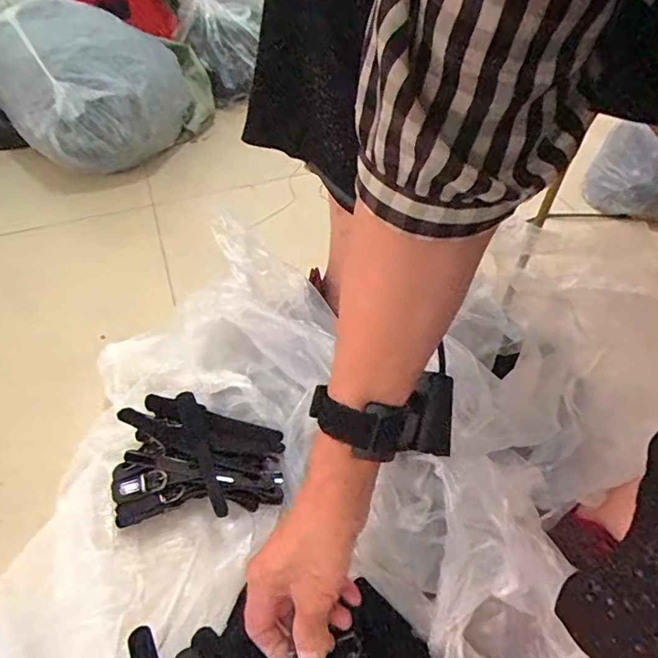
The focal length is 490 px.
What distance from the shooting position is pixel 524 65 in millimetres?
214

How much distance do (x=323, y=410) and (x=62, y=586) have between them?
11.12 inches

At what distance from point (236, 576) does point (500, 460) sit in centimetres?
22.4

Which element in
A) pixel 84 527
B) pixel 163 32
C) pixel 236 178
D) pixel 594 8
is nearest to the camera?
pixel 594 8

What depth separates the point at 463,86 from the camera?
0.721ft

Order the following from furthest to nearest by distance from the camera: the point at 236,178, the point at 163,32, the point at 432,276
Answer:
1. the point at 163,32
2. the point at 236,178
3. the point at 432,276

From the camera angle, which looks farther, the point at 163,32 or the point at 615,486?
the point at 163,32

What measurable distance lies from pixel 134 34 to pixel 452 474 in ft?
2.819

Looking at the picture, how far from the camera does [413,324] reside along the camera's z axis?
0.929 feet

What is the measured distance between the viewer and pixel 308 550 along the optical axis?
30.1cm

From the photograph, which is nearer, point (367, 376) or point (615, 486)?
point (367, 376)

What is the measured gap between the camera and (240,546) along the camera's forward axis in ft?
1.342

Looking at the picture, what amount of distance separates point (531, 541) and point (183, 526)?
0.284 meters

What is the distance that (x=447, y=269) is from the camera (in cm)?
27.6

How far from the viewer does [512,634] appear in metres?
0.340

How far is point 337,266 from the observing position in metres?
0.473

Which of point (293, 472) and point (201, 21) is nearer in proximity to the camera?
point (293, 472)

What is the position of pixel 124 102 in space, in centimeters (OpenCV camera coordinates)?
(-29.5, -32.6, 69.4)

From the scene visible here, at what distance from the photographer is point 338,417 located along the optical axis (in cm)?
30.0

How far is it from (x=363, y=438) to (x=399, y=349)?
58 mm

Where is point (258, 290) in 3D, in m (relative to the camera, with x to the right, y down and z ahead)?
(-0.061, -0.033, 0.422)

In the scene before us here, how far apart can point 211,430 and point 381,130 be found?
1.026 feet

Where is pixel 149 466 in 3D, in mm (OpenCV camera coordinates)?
(-153, 117, 418)
